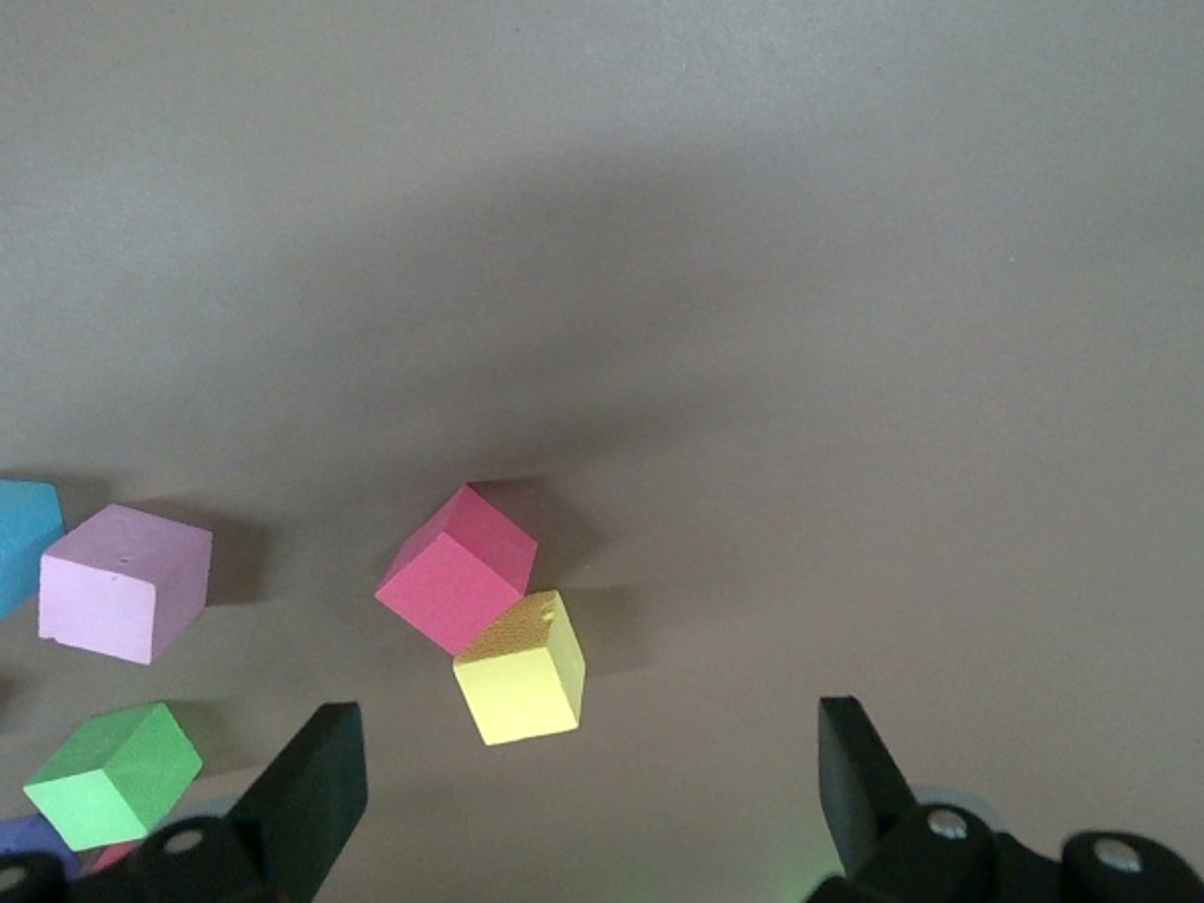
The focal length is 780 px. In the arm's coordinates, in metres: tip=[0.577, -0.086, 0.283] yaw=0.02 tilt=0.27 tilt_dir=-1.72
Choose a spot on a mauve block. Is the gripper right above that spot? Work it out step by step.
Mauve block: pixel (126, 578)
Going straight down, the gripper lands at: (641, 343)
Gap right in the image ≈ -0.285 m
Gap up in the image ≈ -0.116 m
Image right, in the arm's axes = (cos(yaw), sin(yaw)) = (cos(0.02), sin(0.02)) = (1.000, 0.020)
Image up, in the arm's axes = (-sin(yaw), cos(yaw)) = (-0.020, 1.000)
Move = gap right × image right + gap up × image up = -0.285 × (1.000, 0.020) + (-0.116) × (-0.020, 1.000) = (-0.283, -0.122) m
New position = tip + move = (0.577, -0.086) + (-0.283, -0.122) = (0.294, -0.208) m
Distance to move = √((-0.283)² + (-0.122)²) = 0.308 m
Lined up (within 0.02 m)? 0.308 ≥ 0.02, so no
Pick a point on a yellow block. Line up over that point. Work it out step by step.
Yellow block: pixel (522, 674)
Going straight down, the gripper lands at: (641, 343)
Gap right in the image ≈ -0.069 m
Gap up in the image ≈ -0.181 m
Image right, in the arm's axes = (cos(yaw), sin(yaw)) = (cos(0.02), sin(0.02)) = (1.000, 0.020)
Image up, in the arm's axes = (-sin(yaw), cos(yaw)) = (-0.020, 1.000)
Move = gap right × image right + gap up × image up = -0.069 × (1.000, 0.020) + (-0.181) × (-0.020, 1.000) = (-0.065, -0.182) m
New position = tip + move = (0.577, -0.086) + (-0.065, -0.182) = (0.512, -0.268) m
Distance to move = √((-0.065)² + (-0.182)²) = 0.193 m
Lined up before moving (within 0.02 m)? 0.193 ≥ 0.02, so no
